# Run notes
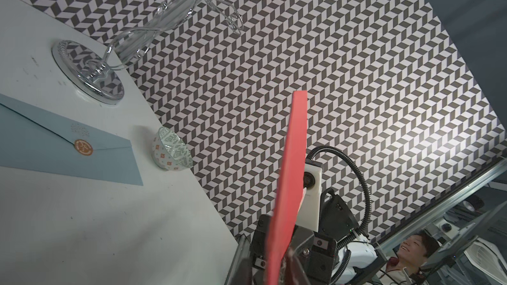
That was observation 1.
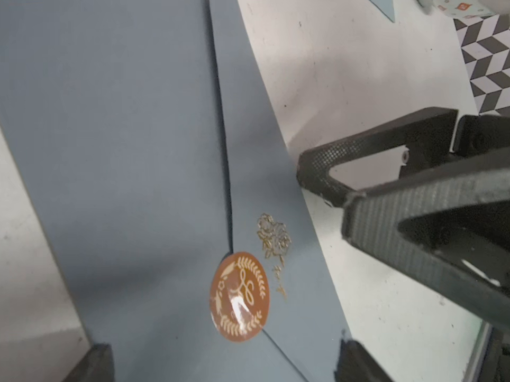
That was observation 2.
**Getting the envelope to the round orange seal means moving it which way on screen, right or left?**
Right.

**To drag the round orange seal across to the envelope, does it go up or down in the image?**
Up.

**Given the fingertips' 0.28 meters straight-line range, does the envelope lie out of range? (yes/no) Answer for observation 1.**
Yes.

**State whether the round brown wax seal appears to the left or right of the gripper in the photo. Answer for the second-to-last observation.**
Left.

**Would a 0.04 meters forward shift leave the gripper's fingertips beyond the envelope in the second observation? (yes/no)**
No.

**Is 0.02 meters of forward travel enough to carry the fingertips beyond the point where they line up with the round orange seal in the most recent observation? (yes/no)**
No.

